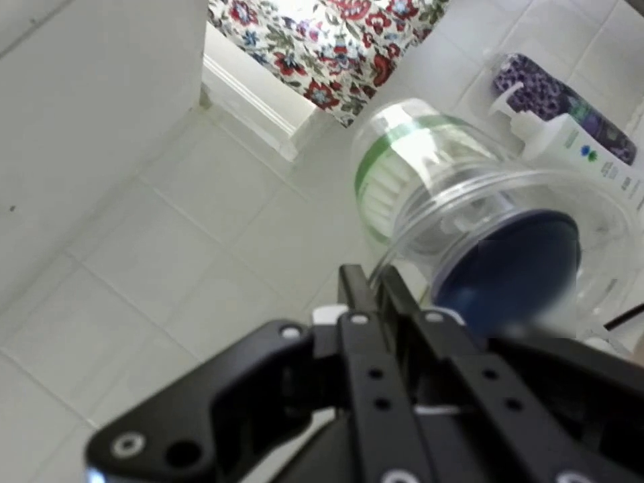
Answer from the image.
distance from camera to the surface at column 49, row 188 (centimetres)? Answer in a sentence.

Seen from the camera, the surface at column 49, row 188 lies at a depth of 39.1 centimetres.

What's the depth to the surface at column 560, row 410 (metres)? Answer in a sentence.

The surface at column 560, row 410 appears at a camera distance of 0.114 metres.

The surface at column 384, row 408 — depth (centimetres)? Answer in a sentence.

The range from the camera to the surface at column 384, row 408 is 8.9 centimetres.

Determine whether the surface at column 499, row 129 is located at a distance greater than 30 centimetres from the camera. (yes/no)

Yes.

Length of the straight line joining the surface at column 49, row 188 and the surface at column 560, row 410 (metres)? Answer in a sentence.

The vector from the surface at column 49, row 188 to the surface at column 560, row 410 has a length of 0.401 metres.

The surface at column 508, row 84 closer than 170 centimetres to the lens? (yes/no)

Yes.

